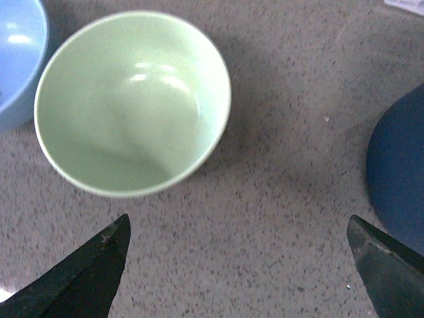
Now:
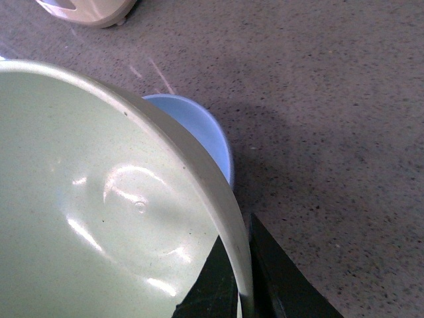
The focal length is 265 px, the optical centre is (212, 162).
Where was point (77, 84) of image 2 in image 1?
moved
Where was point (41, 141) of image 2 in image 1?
out of view
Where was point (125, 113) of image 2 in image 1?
moved
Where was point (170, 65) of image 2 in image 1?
out of view
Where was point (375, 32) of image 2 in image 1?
out of view
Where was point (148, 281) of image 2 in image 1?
out of view
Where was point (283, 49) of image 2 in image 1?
out of view
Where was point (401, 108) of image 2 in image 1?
out of view
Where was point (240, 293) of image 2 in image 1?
on the gripper
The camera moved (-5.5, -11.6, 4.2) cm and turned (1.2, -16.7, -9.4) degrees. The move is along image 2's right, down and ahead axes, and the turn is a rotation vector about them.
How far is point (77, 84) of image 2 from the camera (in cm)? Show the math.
Match in image 1: it moved, so can't triangulate
Estimated depth ≈ 6.5 cm
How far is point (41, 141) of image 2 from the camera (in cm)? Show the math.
Match in image 1: out of view, so can't triangulate
Estimated depth ≈ 12.6 cm
